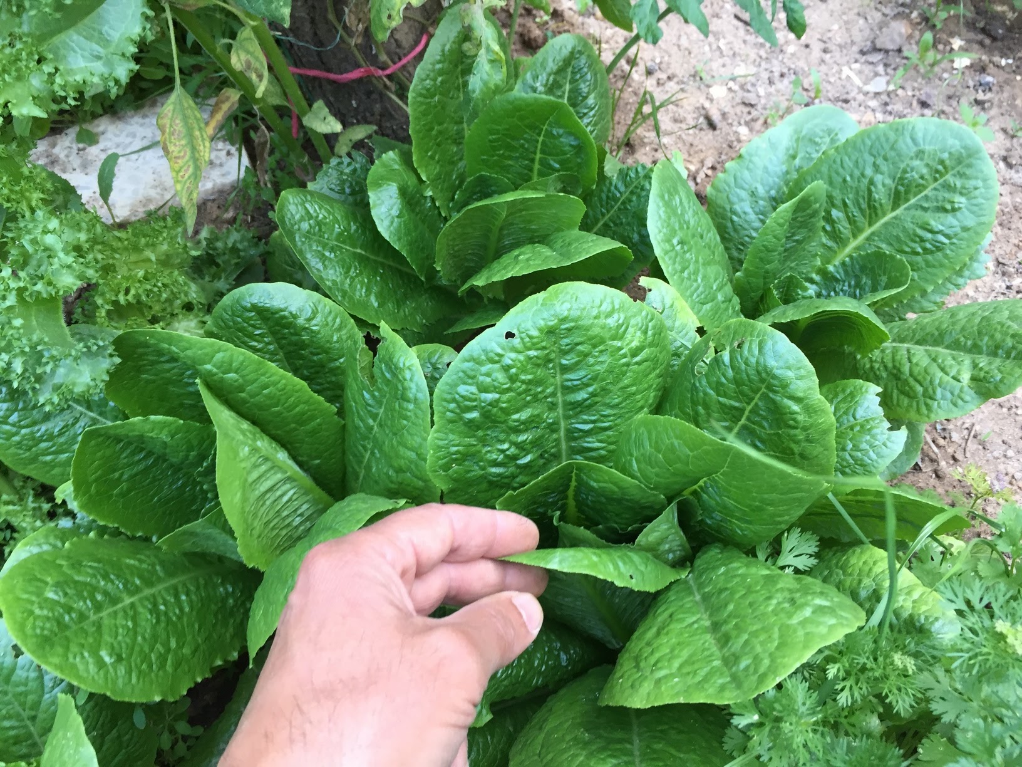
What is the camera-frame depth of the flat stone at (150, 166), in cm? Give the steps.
Opposite edges: (30, 155), (239, 169)
True size across the line of sight: about 13.6 cm
Apparent size = sqrt((239 - 30)^2 + (169 - 155)^2) = 209 px
Focal length: about 910 px
Depth = focal length * true size / apparent size = 910 * 13.6 / 209 = 59.2 cm
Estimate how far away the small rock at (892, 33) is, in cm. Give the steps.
Opposite edges: (874, 31), (911, 31)
True size across the line of sight: about 2.7 cm
Apparent size = 911 - 874 = 37 px
Depth = focal length * true size / apparent size = 910 * 2.7 / 37 = 66.4 cm
